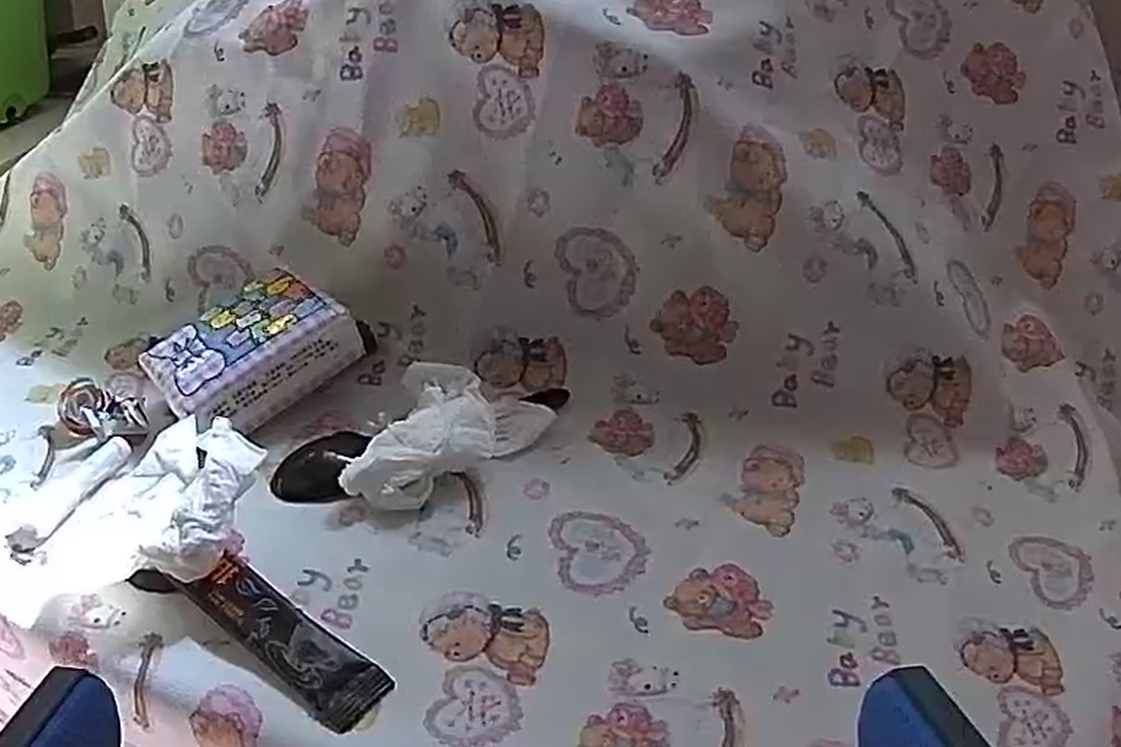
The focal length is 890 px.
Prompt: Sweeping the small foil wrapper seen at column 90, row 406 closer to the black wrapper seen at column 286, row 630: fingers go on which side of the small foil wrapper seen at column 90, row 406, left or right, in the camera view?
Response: left

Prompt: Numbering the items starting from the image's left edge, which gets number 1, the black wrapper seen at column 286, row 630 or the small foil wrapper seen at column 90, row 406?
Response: the small foil wrapper

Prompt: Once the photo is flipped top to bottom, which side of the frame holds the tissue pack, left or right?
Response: left

